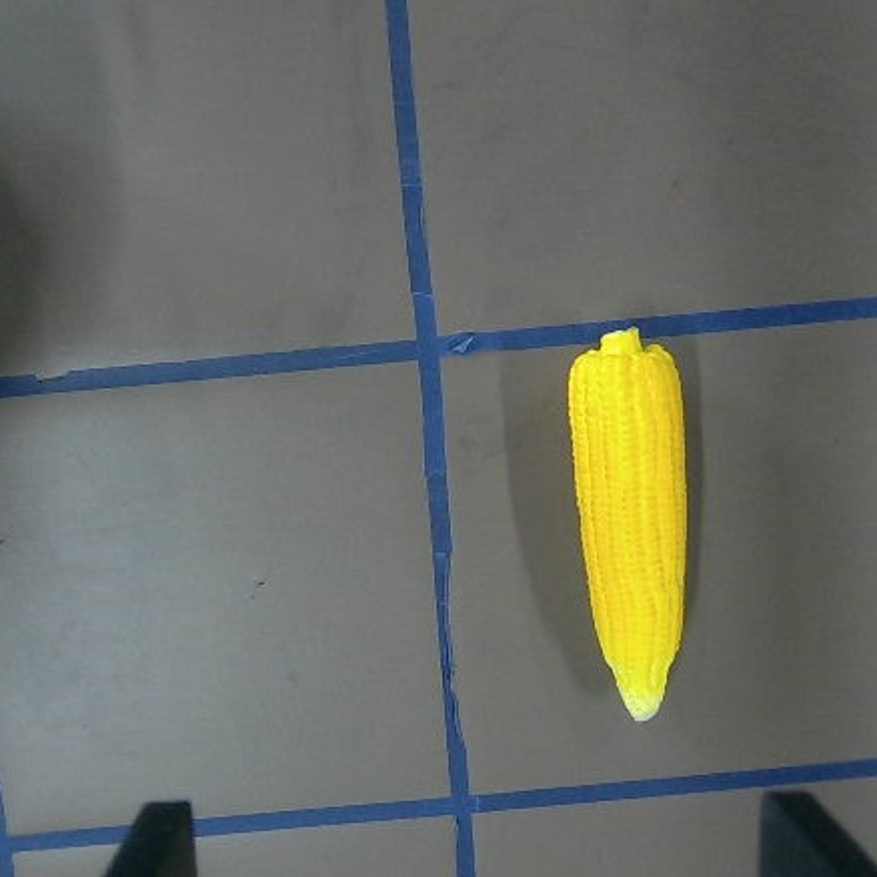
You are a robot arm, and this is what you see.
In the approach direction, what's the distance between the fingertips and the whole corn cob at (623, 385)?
26.0 cm
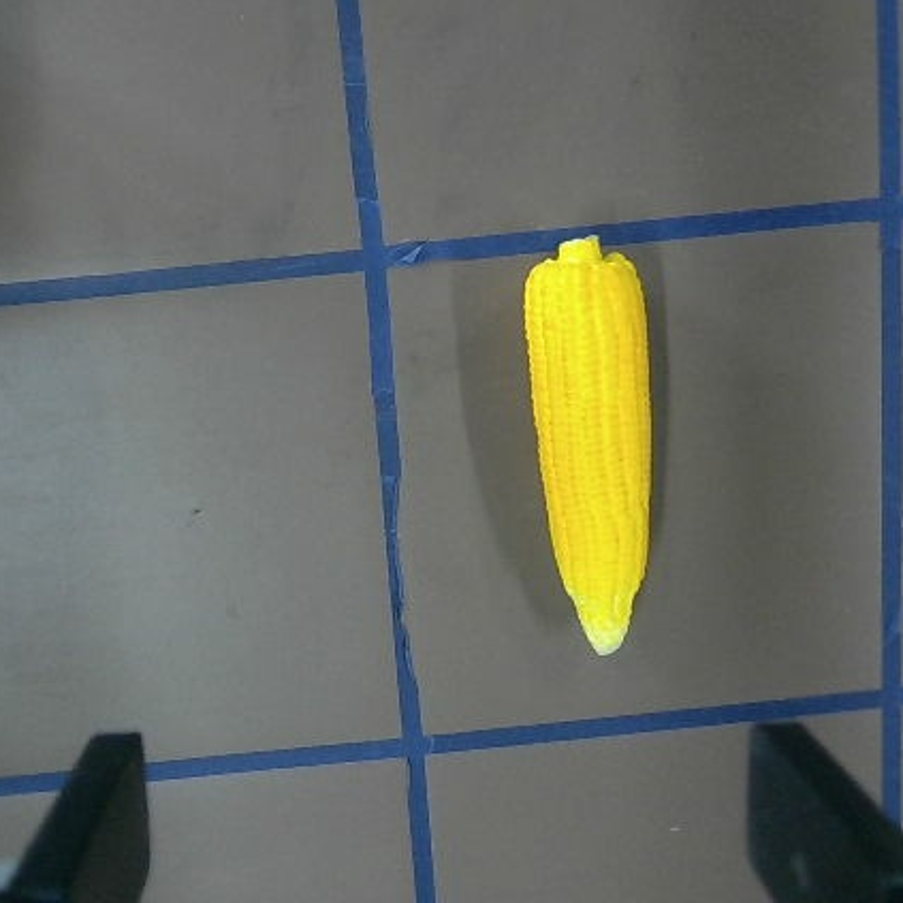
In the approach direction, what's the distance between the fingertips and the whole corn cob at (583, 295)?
25.9 cm
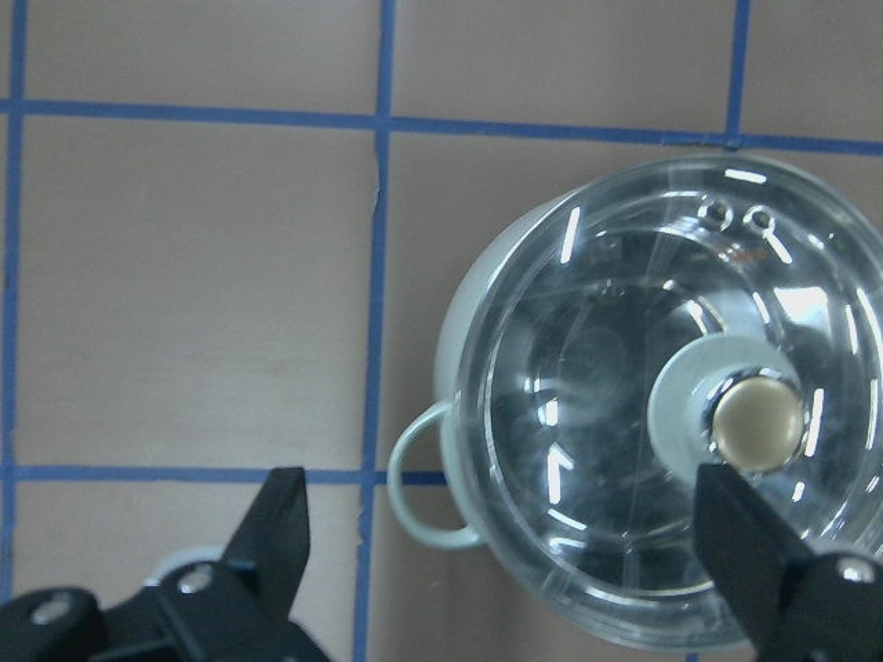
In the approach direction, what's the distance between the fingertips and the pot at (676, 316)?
25.1 cm
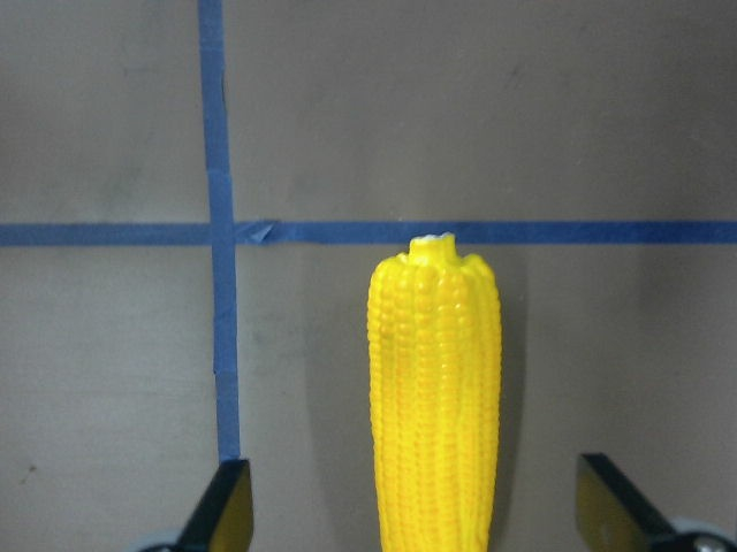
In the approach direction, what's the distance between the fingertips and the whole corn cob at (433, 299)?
3.2 cm
